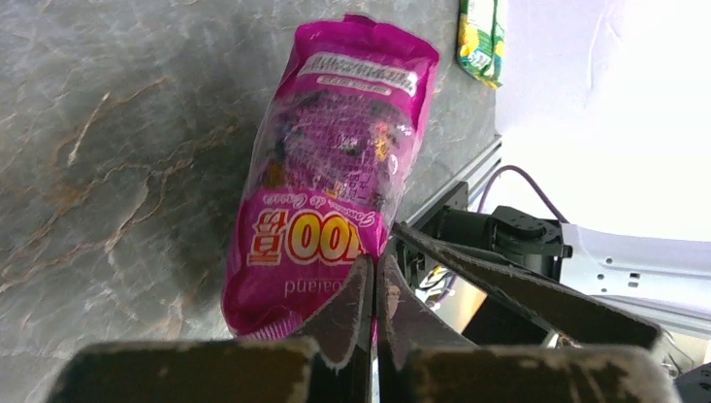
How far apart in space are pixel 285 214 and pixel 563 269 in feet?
1.148

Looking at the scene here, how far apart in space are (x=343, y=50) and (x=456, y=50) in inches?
14.22

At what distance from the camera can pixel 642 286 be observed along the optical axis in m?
0.381

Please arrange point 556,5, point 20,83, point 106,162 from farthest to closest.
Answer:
point 556,5 > point 106,162 > point 20,83

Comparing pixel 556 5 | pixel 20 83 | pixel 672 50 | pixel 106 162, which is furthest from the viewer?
pixel 556 5

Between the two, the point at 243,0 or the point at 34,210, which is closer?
the point at 34,210

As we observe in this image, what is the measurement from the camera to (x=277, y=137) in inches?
6.40

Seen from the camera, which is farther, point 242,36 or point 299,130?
point 242,36

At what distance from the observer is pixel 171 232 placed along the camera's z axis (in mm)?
213

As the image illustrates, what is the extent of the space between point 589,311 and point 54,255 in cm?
21.4

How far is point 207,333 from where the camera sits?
0.240 m

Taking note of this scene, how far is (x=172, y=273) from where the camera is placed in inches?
8.54

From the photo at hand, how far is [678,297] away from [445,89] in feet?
1.041

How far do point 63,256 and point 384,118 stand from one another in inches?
5.52

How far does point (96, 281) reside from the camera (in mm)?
186

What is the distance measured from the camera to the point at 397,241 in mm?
428

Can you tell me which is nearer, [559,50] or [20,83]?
[20,83]

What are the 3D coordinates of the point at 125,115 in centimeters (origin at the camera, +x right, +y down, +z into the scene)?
(-9.9, -3.7, 18.7)

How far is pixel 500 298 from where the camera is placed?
182 mm

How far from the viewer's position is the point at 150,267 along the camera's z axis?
206mm

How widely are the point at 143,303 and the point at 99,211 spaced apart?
0.165 feet

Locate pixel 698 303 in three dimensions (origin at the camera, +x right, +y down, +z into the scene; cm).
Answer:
(31.8, 9.4, 36.4)

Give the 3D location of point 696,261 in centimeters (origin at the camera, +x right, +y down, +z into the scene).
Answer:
(31.3, 5.5, 36.1)
